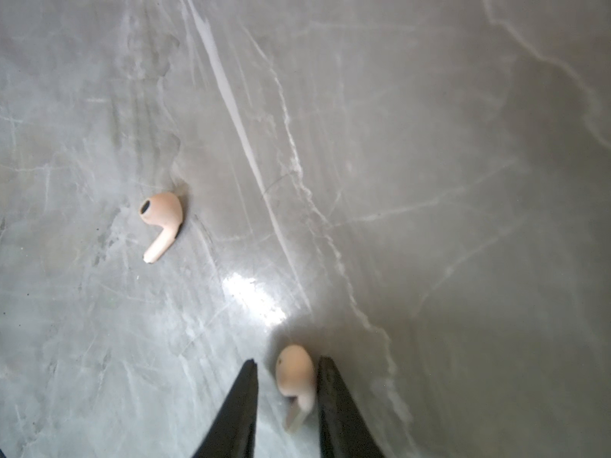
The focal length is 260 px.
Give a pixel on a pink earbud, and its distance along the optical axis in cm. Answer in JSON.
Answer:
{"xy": [294, 373], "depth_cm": 9.2}

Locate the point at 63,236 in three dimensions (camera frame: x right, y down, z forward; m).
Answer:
(-0.133, 0.004, 0.129)

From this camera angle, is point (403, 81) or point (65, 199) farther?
point (65, 199)

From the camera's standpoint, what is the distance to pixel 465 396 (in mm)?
90

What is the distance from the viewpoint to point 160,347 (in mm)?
117

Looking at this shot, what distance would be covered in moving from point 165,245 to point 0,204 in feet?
0.423

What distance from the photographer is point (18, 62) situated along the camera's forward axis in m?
0.133

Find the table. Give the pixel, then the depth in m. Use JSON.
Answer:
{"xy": [434, 159], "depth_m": 0.089}

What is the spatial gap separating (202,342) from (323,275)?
0.205ft

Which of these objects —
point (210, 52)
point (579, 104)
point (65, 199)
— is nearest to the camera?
point (579, 104)

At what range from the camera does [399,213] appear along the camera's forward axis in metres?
0.092

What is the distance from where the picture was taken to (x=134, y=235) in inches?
4.65

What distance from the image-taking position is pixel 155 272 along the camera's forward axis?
11.6 cm

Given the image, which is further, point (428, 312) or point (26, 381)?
point (26, 381)

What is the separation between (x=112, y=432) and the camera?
4.92 inches

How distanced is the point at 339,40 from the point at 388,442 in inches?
5.37

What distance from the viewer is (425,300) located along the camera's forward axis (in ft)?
0.299

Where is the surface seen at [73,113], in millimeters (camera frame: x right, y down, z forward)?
(-123, -57, 125)

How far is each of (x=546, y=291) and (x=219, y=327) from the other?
0.376 ft
